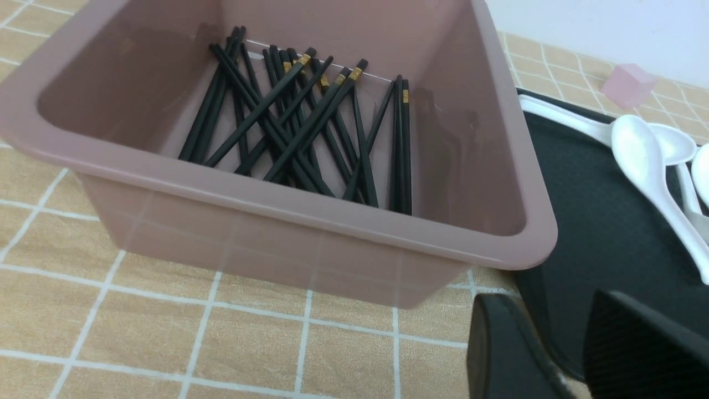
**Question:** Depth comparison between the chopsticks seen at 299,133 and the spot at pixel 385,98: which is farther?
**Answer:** spot at pixel 385,98

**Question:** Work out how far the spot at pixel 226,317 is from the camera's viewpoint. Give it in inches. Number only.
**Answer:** 9.4

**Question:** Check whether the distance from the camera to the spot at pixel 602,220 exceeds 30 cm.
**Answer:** yes

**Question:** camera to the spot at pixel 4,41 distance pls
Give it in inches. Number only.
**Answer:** 13.1

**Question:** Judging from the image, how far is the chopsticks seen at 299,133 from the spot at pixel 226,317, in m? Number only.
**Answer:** 0.139

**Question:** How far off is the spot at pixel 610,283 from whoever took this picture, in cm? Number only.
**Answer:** 31.9

